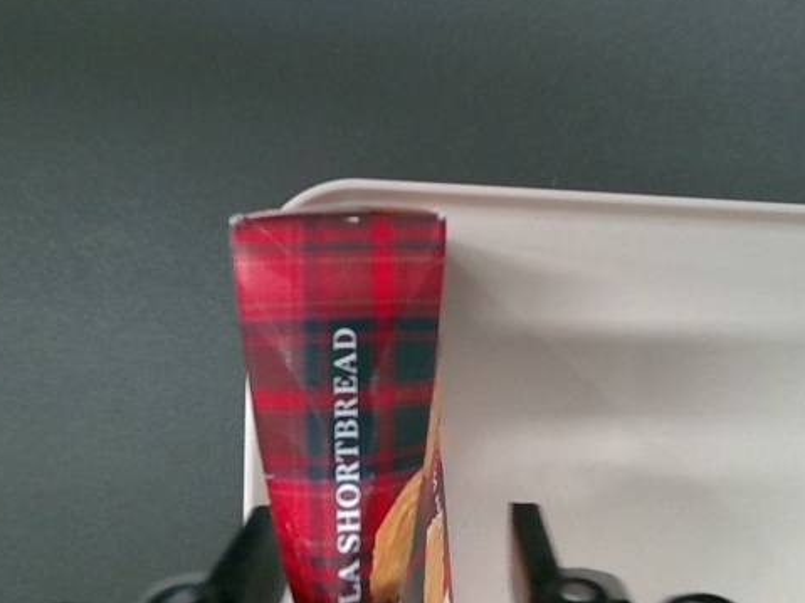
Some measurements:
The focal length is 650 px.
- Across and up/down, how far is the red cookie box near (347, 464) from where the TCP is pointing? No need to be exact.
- 0 centimeters left and 4 centimeters up
